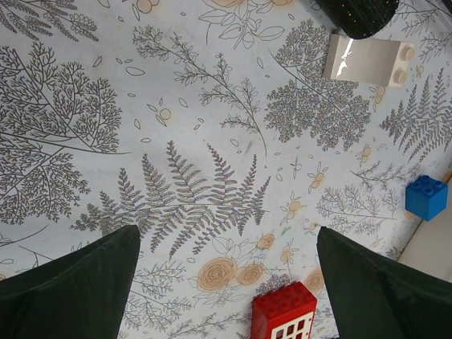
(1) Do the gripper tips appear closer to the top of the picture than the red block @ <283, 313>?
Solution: Yes
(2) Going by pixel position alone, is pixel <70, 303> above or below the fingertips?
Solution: Below
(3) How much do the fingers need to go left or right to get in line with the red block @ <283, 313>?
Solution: 5.4 centimetres right
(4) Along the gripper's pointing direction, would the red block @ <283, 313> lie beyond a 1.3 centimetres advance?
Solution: Yes
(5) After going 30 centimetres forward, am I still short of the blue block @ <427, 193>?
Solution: No
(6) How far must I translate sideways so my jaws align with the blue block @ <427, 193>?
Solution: 22.6 centimetres right
